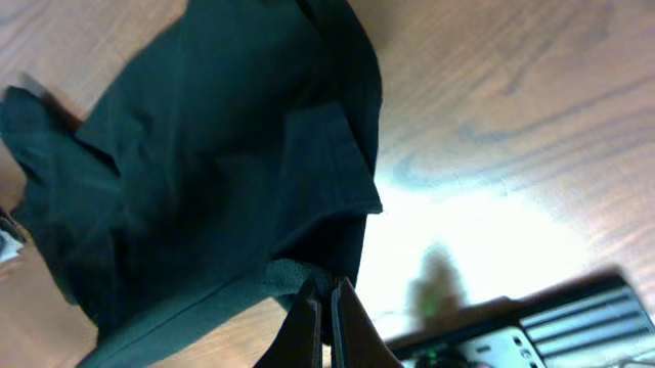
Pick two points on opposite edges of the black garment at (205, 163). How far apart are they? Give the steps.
Actual size ≈ 33.2 cm
Opposite edges: (155, 40), (261, 298)
Size in pixels = √((261 - 155)² + (298 - 40)²) = 279 px
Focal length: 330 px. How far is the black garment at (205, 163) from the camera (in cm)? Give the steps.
Depth = focal length · actual size / size in pixels = 330 · 33.2 / 279 = 39.3 cm
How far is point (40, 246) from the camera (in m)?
0.517
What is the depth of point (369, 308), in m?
0.408
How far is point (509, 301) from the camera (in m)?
0.358
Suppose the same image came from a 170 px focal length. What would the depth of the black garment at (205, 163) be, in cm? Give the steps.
Depth = focal length · actual size / size in pixels = 170 · 33.2 / 279 = 20.2 cm
